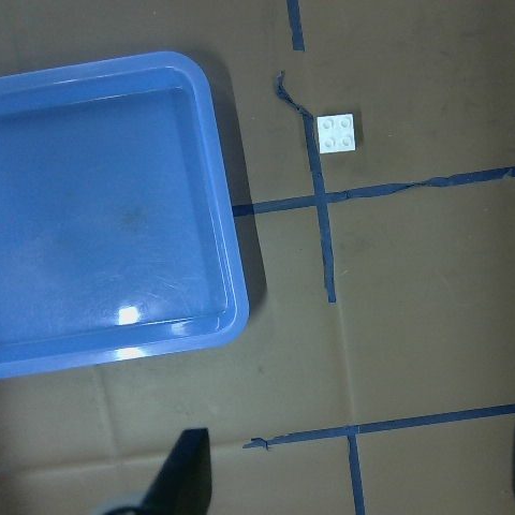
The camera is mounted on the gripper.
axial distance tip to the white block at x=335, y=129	30 centimeters
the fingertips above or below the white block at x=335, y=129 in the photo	below
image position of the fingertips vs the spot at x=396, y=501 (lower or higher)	higher
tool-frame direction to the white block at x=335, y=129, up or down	up
